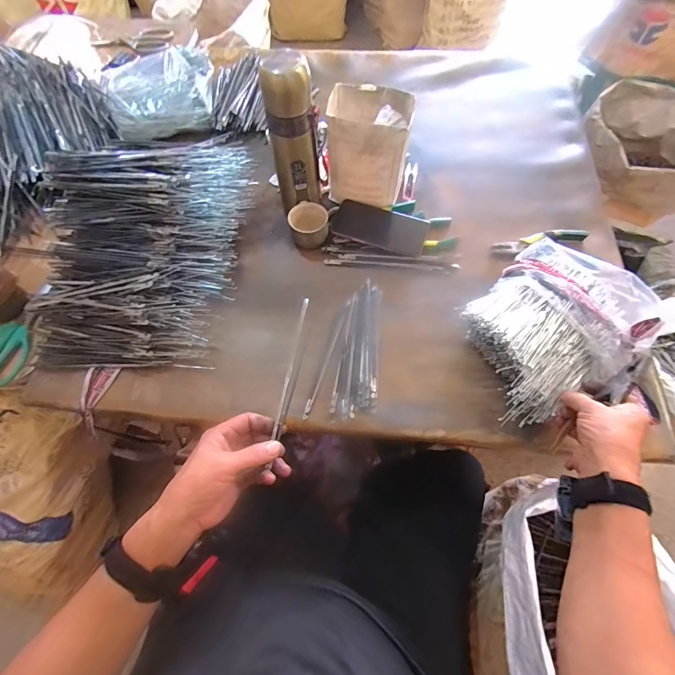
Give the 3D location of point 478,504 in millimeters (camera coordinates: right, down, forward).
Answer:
(235, 279, 589)

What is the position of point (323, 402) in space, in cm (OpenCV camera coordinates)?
(-1.9, 8.8, 47.8)

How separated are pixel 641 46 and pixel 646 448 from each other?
1216 millimetres

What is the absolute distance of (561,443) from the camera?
43.4cm

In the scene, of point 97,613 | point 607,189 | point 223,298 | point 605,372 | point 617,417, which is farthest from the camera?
point 607,189

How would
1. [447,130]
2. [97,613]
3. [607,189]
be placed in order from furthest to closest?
[607,189], [447,130], [97,613]

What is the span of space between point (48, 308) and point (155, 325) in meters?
0.15

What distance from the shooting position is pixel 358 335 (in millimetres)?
511

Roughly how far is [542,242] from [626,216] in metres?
0.83

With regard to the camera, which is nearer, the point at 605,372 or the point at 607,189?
the point at 605,372

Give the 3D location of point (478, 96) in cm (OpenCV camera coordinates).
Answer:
(30.0, -51.1, 74.8)

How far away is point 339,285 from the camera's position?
56.0cm

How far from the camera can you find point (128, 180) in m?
0.47

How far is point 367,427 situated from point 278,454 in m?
0.15

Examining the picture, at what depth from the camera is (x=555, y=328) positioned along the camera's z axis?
450 millimetres

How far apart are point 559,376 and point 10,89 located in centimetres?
98.9

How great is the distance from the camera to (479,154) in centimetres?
69.1

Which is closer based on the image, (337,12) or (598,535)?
(598,535)

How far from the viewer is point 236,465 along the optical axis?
33.4cm

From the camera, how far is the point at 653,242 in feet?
2.97

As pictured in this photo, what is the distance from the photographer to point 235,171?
606 millimetres

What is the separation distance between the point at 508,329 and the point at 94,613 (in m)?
0.50

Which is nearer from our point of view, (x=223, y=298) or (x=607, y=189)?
(x=223, y=298)
